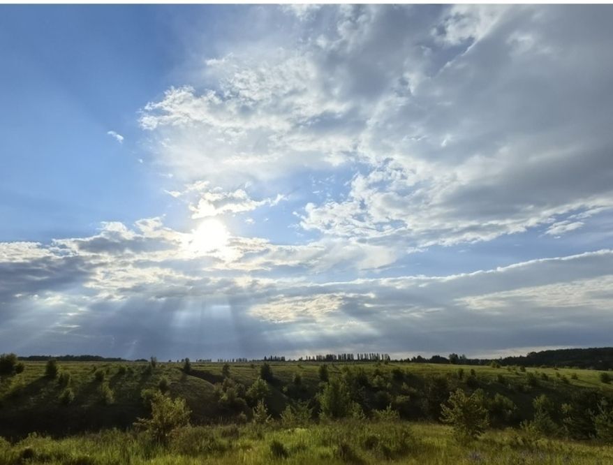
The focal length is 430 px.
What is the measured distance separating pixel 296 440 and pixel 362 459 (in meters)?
3.60

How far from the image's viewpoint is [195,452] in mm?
12523

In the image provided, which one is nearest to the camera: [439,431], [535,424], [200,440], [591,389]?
[200,440]

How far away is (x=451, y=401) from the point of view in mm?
19594

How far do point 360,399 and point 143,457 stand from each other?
60627 mm

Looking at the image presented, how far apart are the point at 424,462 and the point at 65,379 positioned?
54.7m

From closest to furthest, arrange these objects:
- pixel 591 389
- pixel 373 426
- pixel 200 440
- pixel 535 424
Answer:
1. pixel 200 440
2. pixel 373 426
3. pixel 535 424
4. pixel 591 389

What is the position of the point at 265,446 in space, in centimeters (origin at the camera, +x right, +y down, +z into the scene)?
(-126, 661, 1316)

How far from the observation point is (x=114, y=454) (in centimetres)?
1198

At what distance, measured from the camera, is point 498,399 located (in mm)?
64875

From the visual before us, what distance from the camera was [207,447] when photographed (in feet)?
42.4

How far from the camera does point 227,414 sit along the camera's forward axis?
5441 cm

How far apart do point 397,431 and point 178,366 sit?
216 feet

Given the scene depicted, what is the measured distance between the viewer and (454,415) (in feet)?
60.1

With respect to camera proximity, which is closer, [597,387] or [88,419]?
[88,419]

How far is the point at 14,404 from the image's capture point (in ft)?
142

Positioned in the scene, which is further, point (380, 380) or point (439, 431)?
point (380, 380)

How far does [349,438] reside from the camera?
14.5 metres

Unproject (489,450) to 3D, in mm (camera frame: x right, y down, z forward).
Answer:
(6042, 7193, 14031)

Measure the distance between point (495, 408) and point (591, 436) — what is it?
23717 millimetres

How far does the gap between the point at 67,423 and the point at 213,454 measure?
38.9 m

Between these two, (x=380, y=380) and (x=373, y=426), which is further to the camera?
(x=380, y=380)

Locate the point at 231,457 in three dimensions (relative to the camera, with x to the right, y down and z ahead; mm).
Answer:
(-2011, 6034, 11406)
